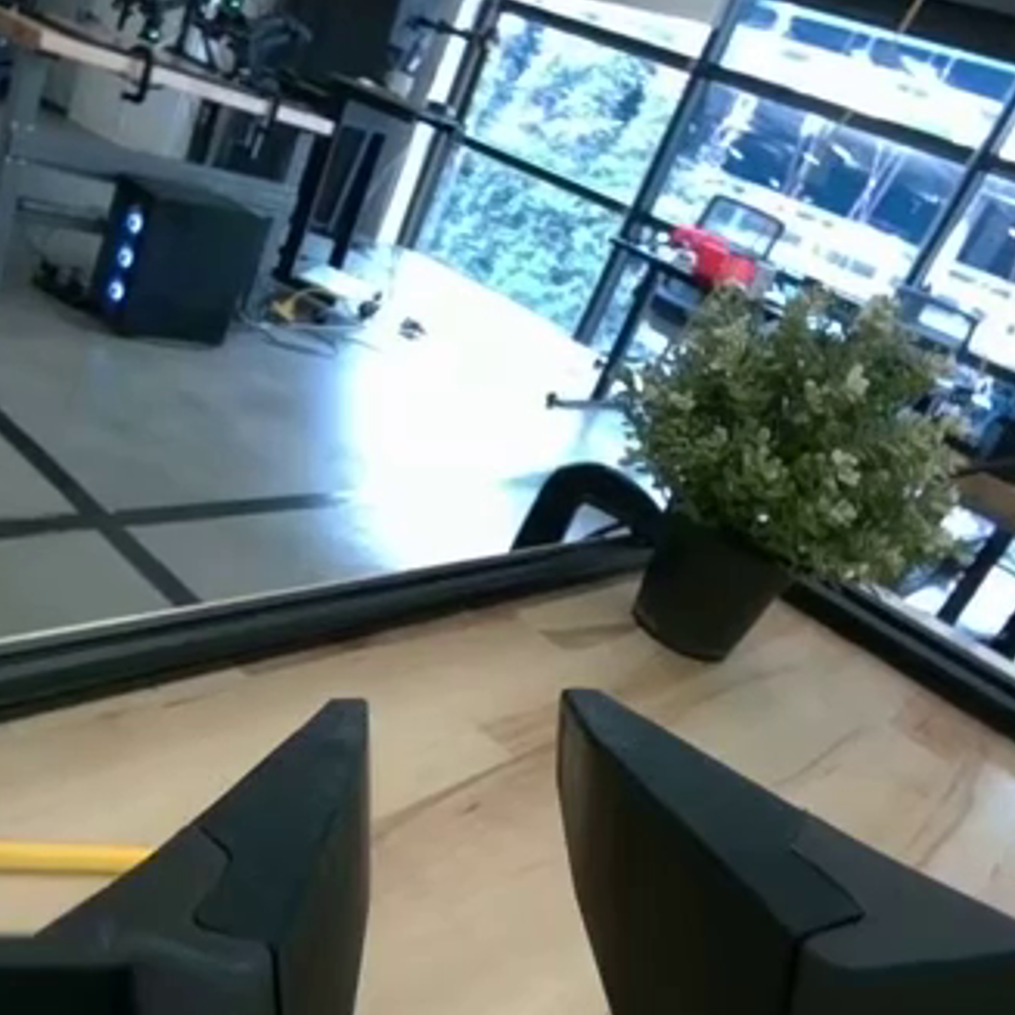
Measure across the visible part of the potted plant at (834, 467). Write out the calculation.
Real size ≈ 14.8 cm
Opposite edges: (654, 478), (948, 461)
Size in the image = sqrt((948 - 654)^2 + (478 - 461)^2) = 294 px
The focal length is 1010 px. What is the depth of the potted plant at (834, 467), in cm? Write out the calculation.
Depth = focal length * real size / size in the image = 1010 * 14.8 / 294 = 50.8 cm
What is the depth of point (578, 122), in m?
4.360
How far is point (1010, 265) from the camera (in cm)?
368.2
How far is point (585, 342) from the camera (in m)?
4.519
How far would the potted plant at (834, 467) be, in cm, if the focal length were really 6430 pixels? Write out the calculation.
Depth = focal length * real size / size in the image = 6430 * 14.8 / 294 = 323.7 cm
